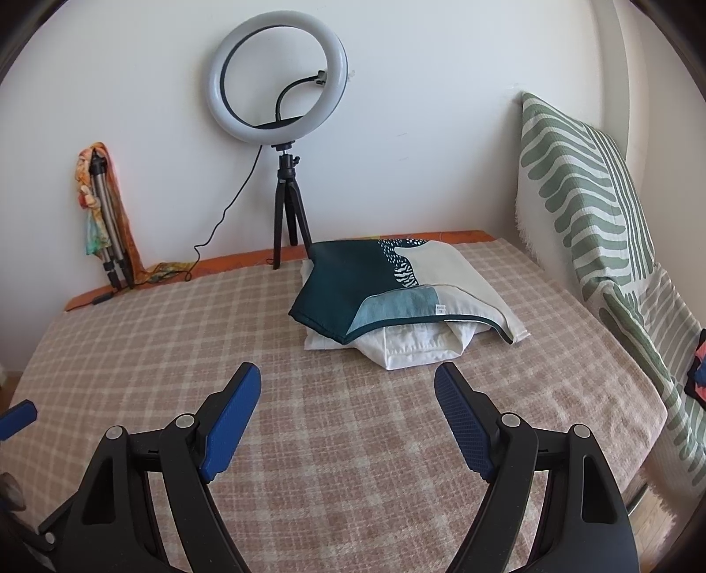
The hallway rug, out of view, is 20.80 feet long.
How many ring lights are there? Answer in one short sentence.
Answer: There is one ring light.
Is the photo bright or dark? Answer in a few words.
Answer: Fairly bright
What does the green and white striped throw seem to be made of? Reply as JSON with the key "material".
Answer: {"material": "fabric"}
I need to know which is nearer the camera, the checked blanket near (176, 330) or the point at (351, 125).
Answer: the checked blanket near (176, 330)
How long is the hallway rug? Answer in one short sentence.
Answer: The hallway rug is 20.80 feet long.
